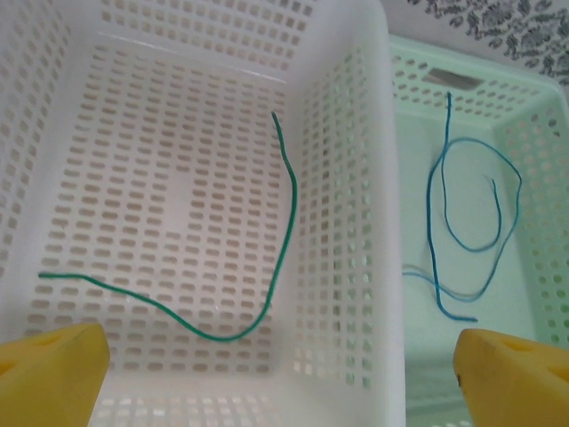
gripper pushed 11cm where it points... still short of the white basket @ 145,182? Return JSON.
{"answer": true}
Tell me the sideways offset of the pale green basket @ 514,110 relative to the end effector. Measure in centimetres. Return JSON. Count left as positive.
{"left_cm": -27}
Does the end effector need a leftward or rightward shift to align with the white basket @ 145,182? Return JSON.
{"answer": "left"}
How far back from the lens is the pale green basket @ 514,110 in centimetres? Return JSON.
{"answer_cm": 40}
